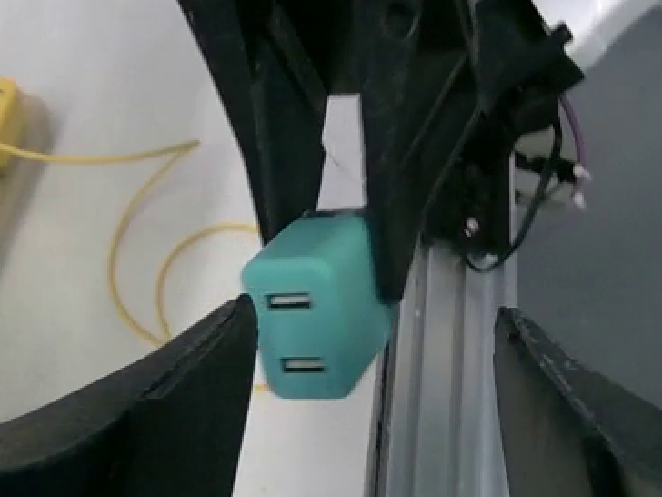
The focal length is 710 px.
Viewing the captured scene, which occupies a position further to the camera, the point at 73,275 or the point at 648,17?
the point at 648,17

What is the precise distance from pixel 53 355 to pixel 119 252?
7.6 centimetres

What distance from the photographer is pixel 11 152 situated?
42.4 cm

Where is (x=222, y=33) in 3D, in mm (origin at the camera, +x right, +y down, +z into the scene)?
(-29, -58, 195)

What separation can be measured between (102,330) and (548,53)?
1.058 ft

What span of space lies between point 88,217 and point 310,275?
33.8 cm

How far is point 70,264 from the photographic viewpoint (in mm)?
463

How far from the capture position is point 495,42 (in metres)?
0.45

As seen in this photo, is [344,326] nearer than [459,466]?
Yes

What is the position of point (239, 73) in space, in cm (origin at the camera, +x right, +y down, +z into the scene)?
(-2.5, -4.8, 19.8)

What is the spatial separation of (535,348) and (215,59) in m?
0.13

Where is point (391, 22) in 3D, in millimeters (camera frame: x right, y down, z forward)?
(16, -58, 180)

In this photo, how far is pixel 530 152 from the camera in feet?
1.88

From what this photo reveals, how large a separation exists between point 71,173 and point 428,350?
0.27 meters

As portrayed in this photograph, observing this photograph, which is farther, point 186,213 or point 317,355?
point 186,213

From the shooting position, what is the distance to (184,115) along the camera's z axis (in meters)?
0.53

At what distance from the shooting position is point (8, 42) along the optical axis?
52.6cm

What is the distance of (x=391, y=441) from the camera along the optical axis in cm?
45.4

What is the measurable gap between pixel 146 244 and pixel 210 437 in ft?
1.24

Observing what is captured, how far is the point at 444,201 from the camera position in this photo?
52.9 centimetres

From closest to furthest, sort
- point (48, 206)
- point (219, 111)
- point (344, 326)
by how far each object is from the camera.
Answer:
point (344, 326)
point (48, 206)
point (219, 111)

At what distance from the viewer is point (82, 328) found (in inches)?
17.58

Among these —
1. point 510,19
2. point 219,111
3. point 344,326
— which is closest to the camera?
point 344,326
